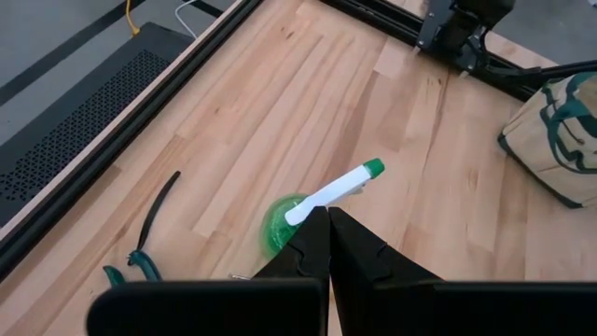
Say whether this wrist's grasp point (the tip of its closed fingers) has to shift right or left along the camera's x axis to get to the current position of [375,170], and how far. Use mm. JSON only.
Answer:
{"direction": "right", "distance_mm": 53}

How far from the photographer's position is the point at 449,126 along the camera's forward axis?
53.4 centimetres

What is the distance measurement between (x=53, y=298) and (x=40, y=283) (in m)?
0.022

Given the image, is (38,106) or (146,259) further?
(38,106)

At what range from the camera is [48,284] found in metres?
0.310

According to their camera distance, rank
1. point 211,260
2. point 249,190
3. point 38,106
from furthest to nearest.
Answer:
point 38,106 → point 249,190 → point 211,260

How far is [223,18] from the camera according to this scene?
1.690 ft

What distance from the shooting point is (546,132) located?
445 mm

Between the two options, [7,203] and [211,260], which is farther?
[7,203]

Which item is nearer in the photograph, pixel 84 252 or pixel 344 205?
pixel 84 252

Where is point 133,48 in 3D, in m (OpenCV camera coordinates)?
(-0.373, -0.274, 0.668)

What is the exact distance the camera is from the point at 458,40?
22.44 inches

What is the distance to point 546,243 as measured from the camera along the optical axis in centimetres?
46.5

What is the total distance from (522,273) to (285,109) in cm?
42.5

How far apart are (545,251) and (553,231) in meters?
0.046

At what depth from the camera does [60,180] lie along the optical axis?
34.1cm

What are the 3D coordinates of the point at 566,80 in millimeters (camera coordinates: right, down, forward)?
(392, -133, 441)

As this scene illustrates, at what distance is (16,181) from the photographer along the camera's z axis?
49.7cm

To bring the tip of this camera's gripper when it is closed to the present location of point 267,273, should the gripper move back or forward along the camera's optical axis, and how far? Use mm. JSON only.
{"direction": "back", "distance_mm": 47}

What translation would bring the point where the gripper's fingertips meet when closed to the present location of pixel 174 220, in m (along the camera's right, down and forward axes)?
(-0.163, 0.041, 0.255)

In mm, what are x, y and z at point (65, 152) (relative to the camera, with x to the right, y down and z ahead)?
(-421, -32, 535)

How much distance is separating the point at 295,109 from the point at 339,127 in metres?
0.075

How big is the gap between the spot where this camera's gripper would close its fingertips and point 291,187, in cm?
30.8

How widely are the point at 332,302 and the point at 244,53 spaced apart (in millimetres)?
408

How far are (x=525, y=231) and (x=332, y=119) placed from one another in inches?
13.75

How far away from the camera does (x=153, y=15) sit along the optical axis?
5.379ft

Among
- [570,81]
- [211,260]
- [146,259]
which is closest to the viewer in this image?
[146,259]
